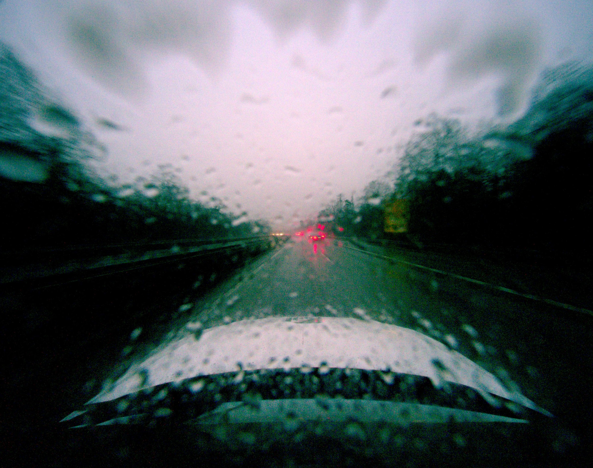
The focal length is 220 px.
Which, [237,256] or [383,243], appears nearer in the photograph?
[237,256]

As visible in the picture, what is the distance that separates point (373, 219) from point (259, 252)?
1665cm

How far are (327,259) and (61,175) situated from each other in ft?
130

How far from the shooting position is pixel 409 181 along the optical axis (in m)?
25.8

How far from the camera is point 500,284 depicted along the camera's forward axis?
630 centimetres

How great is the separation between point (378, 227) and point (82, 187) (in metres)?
33.8

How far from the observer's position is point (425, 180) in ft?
82.4

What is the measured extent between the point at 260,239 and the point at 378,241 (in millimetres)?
14035

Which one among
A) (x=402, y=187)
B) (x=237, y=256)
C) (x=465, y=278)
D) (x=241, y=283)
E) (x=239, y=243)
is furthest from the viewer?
(x=402, y=187)

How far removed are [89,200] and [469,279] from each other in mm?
42973

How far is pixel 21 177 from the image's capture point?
22735mm

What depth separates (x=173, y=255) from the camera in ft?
23.4

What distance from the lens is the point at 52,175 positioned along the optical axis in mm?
29764

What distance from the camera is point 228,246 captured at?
41.0 ft

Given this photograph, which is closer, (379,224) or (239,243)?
(239,243)

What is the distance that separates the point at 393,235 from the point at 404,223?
6.53 ft

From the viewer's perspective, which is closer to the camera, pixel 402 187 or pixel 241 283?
pixel 241 283

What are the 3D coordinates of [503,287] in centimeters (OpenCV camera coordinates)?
(556, 148, 609)

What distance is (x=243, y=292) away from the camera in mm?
5744

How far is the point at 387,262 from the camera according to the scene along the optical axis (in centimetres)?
2650

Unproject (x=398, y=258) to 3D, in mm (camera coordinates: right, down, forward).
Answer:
(11678, 3004, 26387)

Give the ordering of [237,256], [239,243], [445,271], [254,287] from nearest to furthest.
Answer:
[254,287], [445,271], [237,256], [239,243]

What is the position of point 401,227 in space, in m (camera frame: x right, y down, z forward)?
(12.01, -0.67, 26.43)
